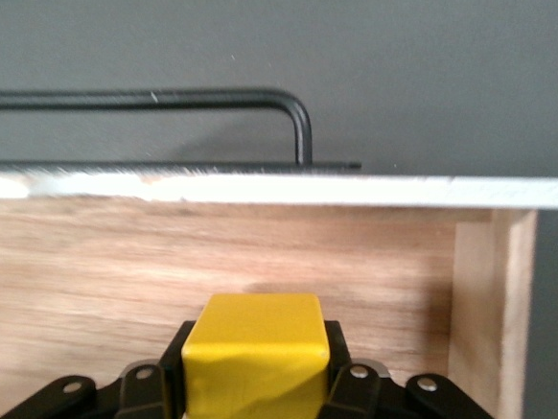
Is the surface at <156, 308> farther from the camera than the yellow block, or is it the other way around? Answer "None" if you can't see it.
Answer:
The surface at <156, 308>
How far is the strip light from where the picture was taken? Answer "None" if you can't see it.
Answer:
None
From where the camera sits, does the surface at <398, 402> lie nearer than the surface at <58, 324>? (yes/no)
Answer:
Yes
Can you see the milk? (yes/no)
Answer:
No
